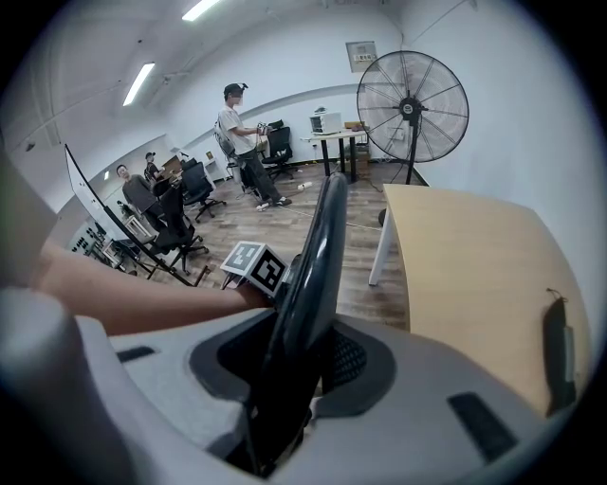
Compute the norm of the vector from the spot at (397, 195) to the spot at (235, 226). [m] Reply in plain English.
It comes to 2.01 m.

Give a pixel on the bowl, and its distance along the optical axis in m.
I can't tell, because I don't see any bowl.

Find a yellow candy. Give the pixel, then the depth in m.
There isn't a yellow candy in this view.

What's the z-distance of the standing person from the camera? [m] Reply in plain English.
About 1.52 m.

